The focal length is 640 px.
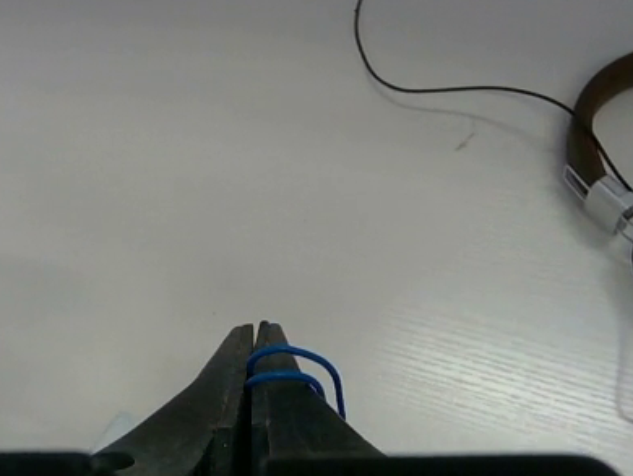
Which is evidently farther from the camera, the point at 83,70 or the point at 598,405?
the point at 83,70

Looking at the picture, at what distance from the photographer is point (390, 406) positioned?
398 millimetres

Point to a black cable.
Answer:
(357, 15)

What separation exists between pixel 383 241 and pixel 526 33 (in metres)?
0.203

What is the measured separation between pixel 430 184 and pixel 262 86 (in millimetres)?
153

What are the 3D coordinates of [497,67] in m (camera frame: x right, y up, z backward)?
(0.135, 0.127, -0.490)

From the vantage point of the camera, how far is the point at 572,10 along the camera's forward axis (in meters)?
0.504

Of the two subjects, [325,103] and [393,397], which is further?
[325,103]

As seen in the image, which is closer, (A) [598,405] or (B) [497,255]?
(A) [598,405]

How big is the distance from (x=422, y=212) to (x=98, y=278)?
0.233 metres

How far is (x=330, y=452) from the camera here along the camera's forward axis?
0.075m

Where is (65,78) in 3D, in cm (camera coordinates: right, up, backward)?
(-20.8, 13.2, -52.4)

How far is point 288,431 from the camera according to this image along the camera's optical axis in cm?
8.3

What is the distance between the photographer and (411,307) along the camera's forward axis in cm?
42.2

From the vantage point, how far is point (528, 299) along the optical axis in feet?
1.371

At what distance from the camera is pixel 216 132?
19.26 inches

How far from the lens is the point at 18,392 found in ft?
1.380

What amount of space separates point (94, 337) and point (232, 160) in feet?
0.531
